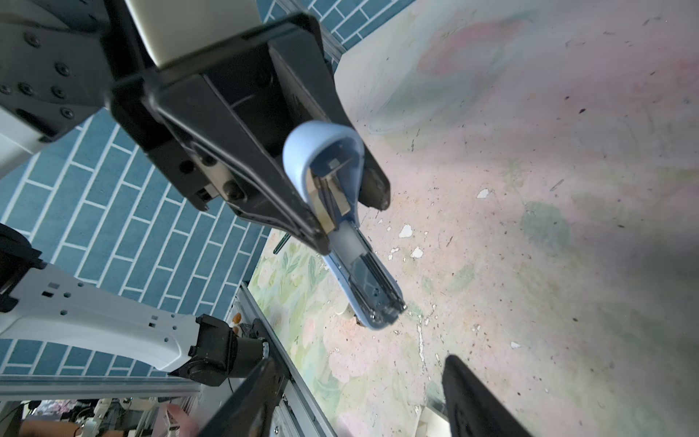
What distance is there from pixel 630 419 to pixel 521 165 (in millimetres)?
190

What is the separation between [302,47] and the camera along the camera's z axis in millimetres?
103

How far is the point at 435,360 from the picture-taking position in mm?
240

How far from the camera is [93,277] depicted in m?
0.55

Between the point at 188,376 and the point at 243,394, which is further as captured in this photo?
the point at 188,376

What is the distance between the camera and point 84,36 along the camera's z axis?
0.387ft

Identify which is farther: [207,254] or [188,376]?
[207,254]

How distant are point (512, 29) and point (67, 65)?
0.42m

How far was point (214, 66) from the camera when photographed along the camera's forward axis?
0.09 m

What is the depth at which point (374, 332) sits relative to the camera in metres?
0.31

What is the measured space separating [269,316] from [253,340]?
0.08m

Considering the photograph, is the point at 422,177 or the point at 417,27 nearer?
the point at 422,177

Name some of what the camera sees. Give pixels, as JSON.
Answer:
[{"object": "open pale-blue plastic stapler", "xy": [363, 272]}]

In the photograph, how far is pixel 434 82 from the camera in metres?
0.38

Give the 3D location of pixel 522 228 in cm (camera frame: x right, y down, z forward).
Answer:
(15.2, 0.0, 22.3)

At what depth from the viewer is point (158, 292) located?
0.62 meters

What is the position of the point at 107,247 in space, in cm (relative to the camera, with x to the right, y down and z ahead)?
(-55.6, 3.8, 55.2)

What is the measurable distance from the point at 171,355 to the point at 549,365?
42.4 cm
